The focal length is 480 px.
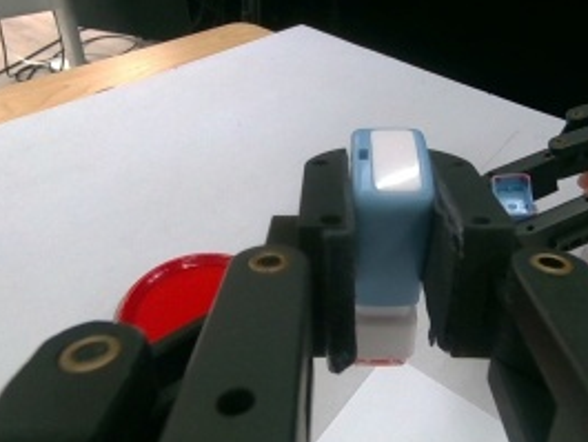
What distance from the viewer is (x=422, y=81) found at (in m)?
0.497

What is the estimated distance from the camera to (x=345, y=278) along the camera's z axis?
83 millimetres

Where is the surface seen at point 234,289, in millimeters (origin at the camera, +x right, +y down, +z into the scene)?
(-9, 10, 72)

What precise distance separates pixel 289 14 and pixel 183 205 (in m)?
1.226

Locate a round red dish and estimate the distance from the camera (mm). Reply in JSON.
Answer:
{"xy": [174, 294], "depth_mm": 241}

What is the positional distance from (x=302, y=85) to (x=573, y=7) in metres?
0.751

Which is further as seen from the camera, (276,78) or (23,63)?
(23,63)

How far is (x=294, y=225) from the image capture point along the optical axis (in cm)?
9.4

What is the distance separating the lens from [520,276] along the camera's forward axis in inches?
2.81

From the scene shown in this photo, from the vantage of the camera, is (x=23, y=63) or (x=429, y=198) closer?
(x=429, y=198)

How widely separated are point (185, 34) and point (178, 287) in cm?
163.3

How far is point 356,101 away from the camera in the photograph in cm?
44.8

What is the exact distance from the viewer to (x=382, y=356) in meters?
0.119

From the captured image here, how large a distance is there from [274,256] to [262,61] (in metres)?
0.452

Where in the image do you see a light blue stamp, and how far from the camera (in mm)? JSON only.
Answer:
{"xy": [389, 209], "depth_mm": 97}

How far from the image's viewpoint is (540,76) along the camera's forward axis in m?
0.993

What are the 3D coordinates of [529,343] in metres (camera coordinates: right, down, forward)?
(0.034, 0.018, 0.066)

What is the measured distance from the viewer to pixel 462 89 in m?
0.486

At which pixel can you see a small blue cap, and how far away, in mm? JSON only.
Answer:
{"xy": [511, 192], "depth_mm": 210}

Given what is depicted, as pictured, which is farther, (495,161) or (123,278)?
(495,161)
